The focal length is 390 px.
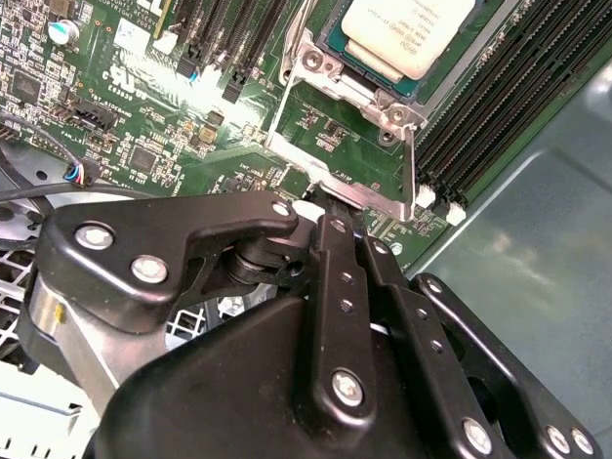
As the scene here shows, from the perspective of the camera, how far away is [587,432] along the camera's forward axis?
8.8 cm

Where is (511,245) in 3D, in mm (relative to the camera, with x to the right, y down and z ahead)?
(95, 7, 178)

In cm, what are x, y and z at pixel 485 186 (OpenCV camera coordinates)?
(9.5, -2.3, 20.4)

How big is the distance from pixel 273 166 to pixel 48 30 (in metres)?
0.11

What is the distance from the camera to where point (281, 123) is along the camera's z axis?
7.37 inches

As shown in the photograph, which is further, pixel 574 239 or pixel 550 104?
pixel 550 104

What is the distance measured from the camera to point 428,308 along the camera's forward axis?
0.10 m

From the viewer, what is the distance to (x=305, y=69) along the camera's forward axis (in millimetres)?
169

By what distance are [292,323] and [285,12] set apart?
0.442 feet

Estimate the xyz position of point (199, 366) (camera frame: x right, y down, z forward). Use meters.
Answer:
(-0.017, 0.022, 0.060)

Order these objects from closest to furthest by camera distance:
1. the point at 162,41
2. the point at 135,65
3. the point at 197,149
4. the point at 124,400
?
the point at 124,400, the point at 162,41, the point at 135,65, the point at 197,149

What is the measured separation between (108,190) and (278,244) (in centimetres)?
13.1

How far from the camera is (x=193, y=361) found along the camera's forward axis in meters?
0.06

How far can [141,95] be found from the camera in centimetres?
17.9

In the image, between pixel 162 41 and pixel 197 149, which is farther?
pixel 197 149

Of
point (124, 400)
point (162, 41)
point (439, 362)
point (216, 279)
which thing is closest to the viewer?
point (124, 400)

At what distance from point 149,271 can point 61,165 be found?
18.3 cm

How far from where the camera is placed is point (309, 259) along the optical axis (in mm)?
107

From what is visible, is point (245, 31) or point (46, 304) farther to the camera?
point (245, 31)

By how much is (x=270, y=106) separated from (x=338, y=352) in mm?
141

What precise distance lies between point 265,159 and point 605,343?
15.7 centimetres

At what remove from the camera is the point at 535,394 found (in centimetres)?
9.2

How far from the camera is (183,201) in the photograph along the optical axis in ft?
0.31
